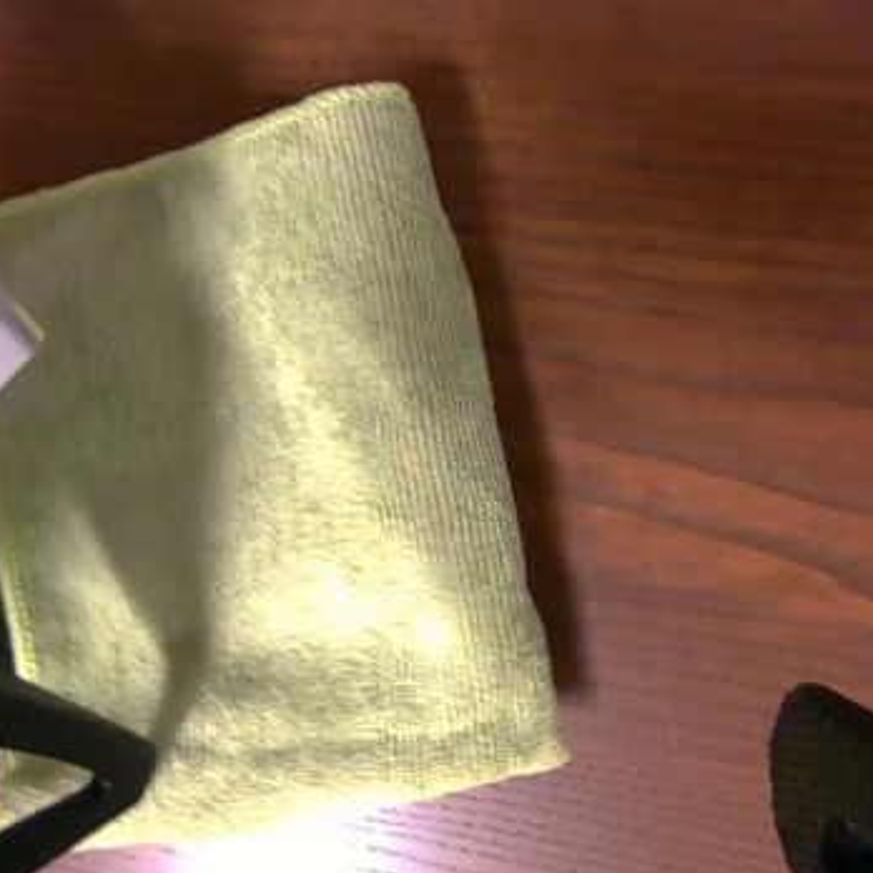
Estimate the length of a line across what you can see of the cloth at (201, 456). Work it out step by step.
Physical size ≈ 17.1 cm
Edge pixels: (130, 167), (290, 817)
Apparent size = √((290 − 130)² + (817 − 167)²) = 669 px
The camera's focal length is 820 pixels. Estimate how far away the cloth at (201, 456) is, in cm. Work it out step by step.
Distance from the camera = focal length × physical size / apparent size = 820 × 17.1 / 669 = 21.0 cm
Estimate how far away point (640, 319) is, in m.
0.199
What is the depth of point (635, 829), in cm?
20.7
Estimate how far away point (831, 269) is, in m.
0.191
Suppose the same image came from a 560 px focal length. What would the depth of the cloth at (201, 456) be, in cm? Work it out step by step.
Distance from the camera = focal length × physical size / apparent size = 560 × 17.1 / 669 = 14.3 cm
